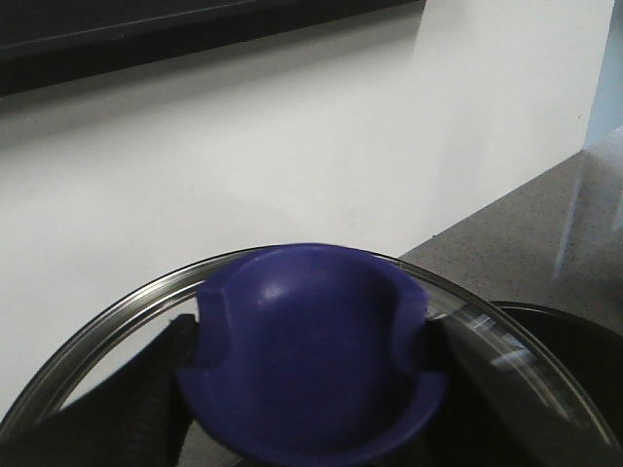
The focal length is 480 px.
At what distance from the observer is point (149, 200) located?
0.356m

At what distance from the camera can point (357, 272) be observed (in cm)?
12.5

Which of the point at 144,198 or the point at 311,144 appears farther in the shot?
the point at 311,144

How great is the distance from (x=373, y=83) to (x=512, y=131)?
0.275 metres

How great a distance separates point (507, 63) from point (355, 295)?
0.532 metres

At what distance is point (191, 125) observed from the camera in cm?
35.5

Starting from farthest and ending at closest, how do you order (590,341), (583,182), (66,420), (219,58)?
1. (583,182)
2. (219,58)
3. (590,341)
4. (66,420)

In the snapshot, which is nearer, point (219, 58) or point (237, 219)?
point (219, 58)

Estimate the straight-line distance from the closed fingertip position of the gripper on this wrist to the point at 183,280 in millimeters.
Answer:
84

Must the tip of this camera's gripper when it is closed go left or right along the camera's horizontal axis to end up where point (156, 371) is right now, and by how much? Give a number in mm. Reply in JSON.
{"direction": "left", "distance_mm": 31}

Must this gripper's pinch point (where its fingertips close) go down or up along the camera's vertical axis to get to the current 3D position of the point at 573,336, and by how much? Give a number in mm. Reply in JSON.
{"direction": "down", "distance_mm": 46}

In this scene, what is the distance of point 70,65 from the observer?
24.5 cm

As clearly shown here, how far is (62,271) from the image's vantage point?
335 millimetres

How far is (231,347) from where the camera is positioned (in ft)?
0.354

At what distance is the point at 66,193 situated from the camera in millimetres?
318

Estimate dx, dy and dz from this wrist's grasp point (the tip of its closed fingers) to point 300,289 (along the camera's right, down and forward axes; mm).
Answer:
(-3, -13, 9)

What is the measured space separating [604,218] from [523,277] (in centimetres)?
17.4

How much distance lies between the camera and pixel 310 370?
0.108 meters

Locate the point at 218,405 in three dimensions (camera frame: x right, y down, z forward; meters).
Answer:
(-0.018, 0.037, 0.094)

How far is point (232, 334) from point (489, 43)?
521 millimetres

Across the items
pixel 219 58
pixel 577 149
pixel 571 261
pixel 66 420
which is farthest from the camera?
pixel 577 149

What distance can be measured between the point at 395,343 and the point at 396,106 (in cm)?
40.5

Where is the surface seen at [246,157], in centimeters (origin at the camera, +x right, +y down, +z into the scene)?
(-5.4, -4.7, 39.5)

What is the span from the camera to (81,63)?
0.812 ft

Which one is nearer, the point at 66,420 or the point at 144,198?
the point at 66,420

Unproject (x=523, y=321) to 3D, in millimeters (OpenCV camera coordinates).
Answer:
(138, 70, 316)

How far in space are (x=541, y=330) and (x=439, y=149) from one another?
277 mm
